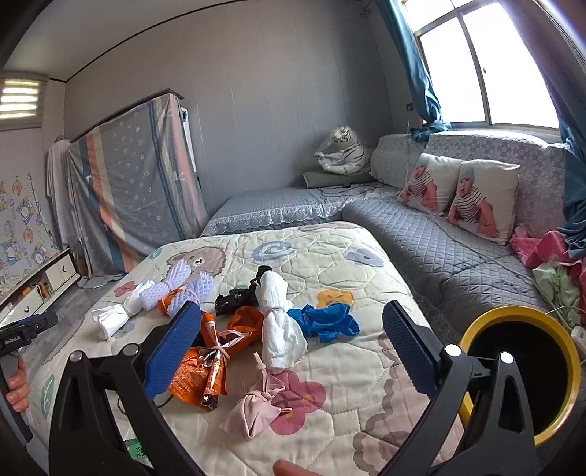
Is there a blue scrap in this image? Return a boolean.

true

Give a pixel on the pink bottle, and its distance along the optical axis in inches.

no pink bottle visible

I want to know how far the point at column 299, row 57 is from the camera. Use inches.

74.7 inches

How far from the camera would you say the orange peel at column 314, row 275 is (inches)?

not in frame

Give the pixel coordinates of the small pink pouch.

column 256, row 410

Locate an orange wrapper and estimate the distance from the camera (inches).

column 205, row 362, 8.5 inches

